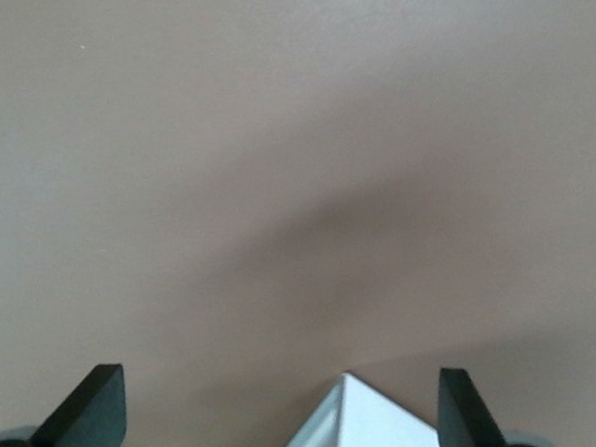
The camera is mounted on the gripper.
estimated depth of the spot at column 384, row 357 - 0.46 m.
distance from camera to the spot at column 307, row 414 - 0.49 m.
the spot at column 214, row 274 depth (from camera) - 0.46 m.
